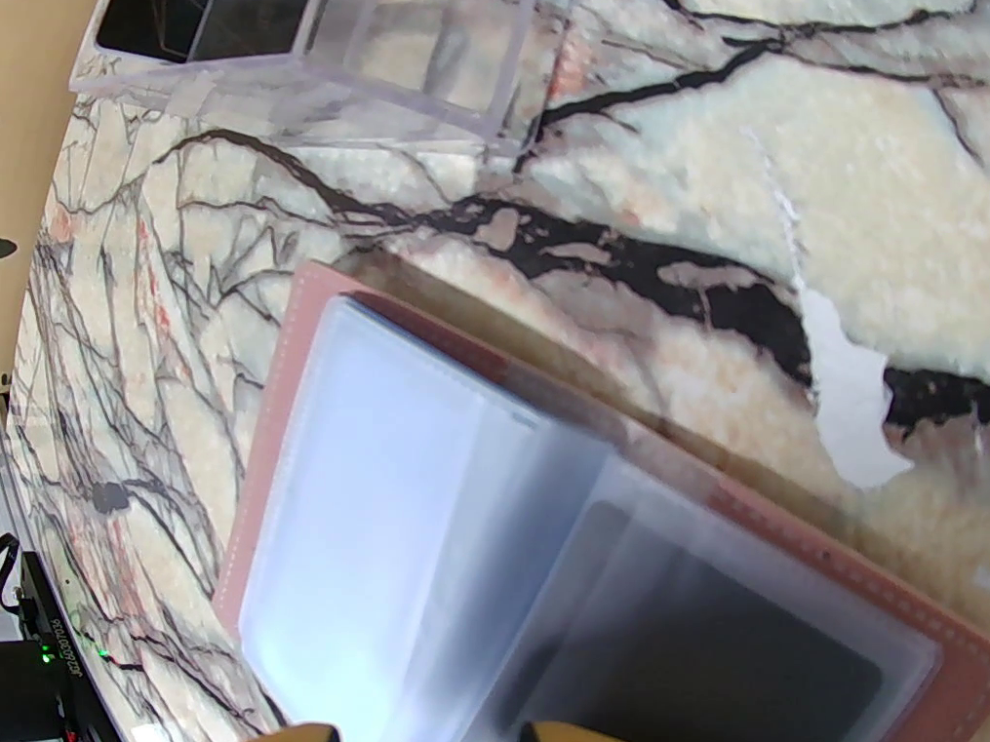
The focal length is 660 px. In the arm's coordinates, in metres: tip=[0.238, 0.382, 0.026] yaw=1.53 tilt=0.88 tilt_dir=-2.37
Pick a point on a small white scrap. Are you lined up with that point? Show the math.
Small white scrap: at (851, 392)
Spot straight below the gripper: (509, 672)
Error right in the picture ≈ 0.052 m
Error up in the picture ≈ 0.045 m
Picture right, in the arm's axes = (cos(yaw), sin(yaw)) = (cos(1.53), sin(1.53)) = (0.041, 0.999)
Picture up, in the arm's axes = (-sin(yaw), cos(yaw)) = (-0.999, 0.041)
Move = error right × picture right + error up × picture up = 0.052 × (0.041, 0.999) + 0.045 × (-0.999, 0.041) = (-0.043, 0.054) m
Target = tip + move = (0.238, 0.382) + (-0.043, 0.054) = (0.195, 0.436) m
Length of the move = √((-0.043)² + 0.054²) = 0.069 m
Lined up (within 0.02 m)? 0.069 ≥ 0.02, so no
